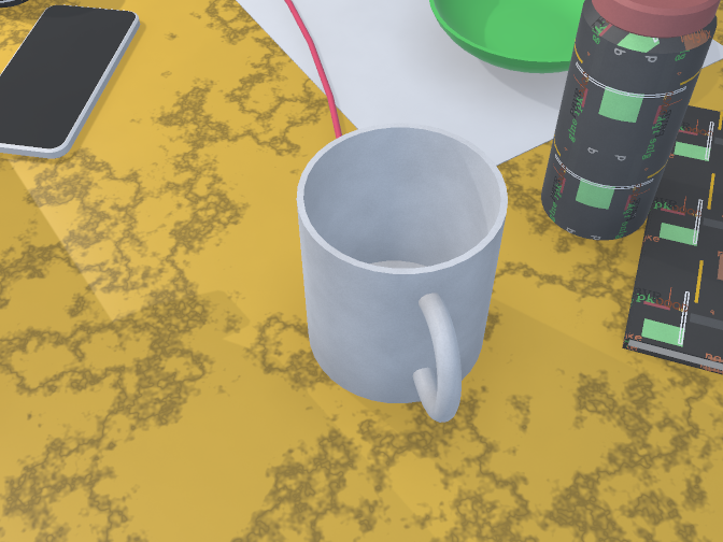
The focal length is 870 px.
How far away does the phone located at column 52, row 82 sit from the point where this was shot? 57.9 centimetres.
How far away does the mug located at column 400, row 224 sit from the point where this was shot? 46.0 centimetres.
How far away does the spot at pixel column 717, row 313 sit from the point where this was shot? 45.3 centimetres.
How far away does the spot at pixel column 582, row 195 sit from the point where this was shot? 46.9 centimetres.
